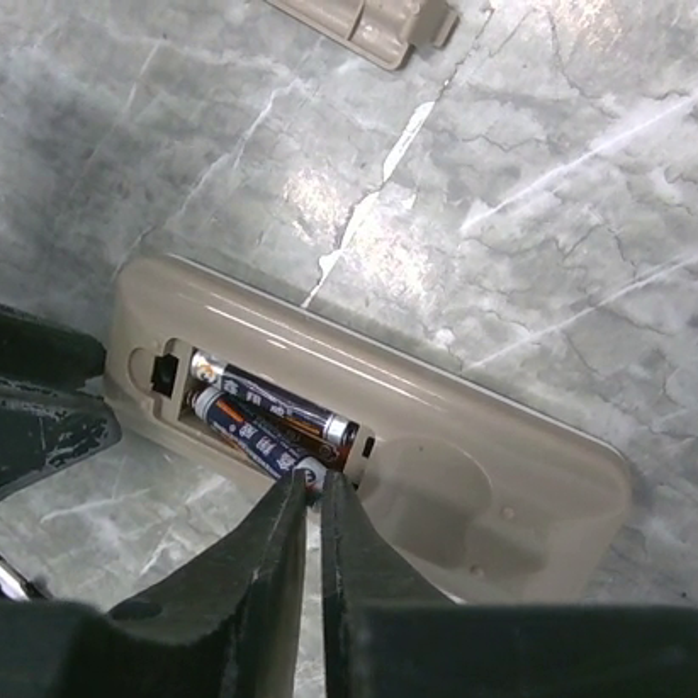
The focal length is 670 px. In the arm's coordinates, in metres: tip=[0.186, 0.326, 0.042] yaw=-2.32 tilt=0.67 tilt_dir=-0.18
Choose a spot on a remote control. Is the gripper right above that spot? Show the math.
Remote control: at (513, 493)
Going straight down, the gripper lands at: (365, 441)
Error right in the picture ≈ 0.042 m
Error up in the picture ≈ 0.002 m
Picture right, in the arm's axes = (cos(yaw), sin(yaw)) = (cos(-2.32), sin(-2.32)) = (-0.681, -0.732)
Picture up, in the arm's axes = (-sin(yaw), cos(yaw)) = (0.732, -0.681)
Move = error right · picture right + error up · picture up = 0.042 · (-0.681, -0.732) + 0.002 · (0.732, -0.681) = (-0.027, -0.032) m
Goal = tip + move = (0.186, 0.326) + (-0.027, -0.032) = (0.159, 0.294) m
Length of the move = √((-0.027)² + (-0.032)²) = 0.042 m
Lined up (within 0.02 m)? 0.042 ≥ 0.02, so no
